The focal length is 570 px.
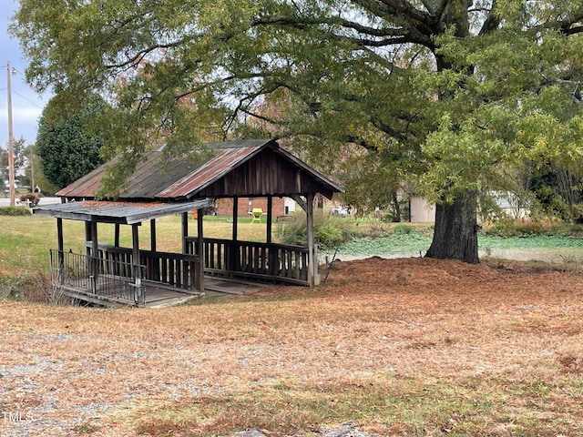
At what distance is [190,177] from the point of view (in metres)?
12.4

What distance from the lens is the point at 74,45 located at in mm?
10148

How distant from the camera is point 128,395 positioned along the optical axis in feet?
16.0

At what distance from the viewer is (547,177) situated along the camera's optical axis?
29.6 m

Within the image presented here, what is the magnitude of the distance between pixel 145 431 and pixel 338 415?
1400 millimetres

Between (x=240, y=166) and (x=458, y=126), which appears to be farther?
(x=240, y=166)

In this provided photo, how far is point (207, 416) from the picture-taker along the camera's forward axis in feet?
14.1

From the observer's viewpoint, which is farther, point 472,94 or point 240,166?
point 240,166

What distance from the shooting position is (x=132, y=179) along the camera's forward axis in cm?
1379

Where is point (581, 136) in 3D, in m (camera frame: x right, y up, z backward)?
(4.32, 1.23, -8.54)

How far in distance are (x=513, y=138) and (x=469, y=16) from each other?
27.9ft

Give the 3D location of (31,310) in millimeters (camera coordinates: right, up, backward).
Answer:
(-4410, -1568, -9734)

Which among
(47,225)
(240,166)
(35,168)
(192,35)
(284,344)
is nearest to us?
(284,344)

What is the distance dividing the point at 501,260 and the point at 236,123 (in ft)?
32.6

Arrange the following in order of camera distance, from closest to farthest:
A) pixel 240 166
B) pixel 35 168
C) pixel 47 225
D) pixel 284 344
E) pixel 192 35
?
pixel 284 344, pixel 192 35, pixel 240 166, pixel 47 225, pixel 35 168

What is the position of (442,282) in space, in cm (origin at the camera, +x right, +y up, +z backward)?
(353, -151, -1345)

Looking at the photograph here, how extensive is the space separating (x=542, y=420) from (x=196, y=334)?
16.3 feet

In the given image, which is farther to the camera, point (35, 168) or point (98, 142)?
point (35, 168)

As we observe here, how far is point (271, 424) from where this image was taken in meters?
4.11

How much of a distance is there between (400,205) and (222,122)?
73.6 ft

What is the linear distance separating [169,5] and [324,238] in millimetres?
17385

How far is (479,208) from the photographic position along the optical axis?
15.2 meters

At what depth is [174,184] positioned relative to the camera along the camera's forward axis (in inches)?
484
